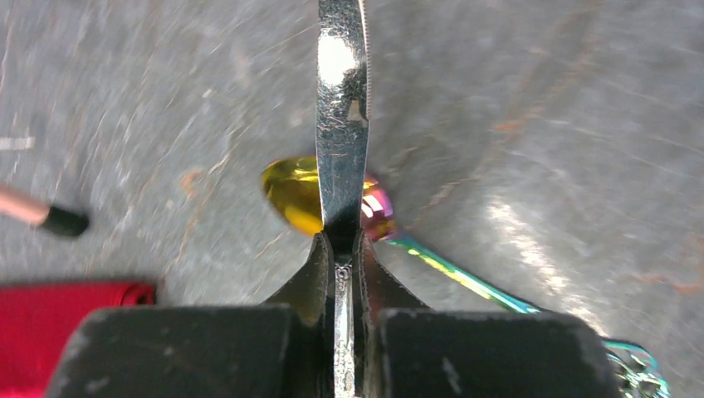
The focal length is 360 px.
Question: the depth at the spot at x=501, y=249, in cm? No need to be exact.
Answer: Roughly 17 centimeters.

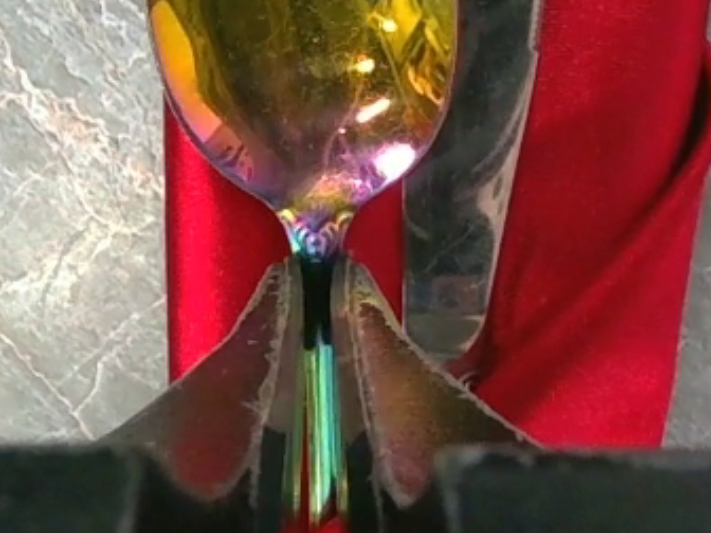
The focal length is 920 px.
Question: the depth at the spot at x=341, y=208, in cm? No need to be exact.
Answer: Roughly 13 centimeters.

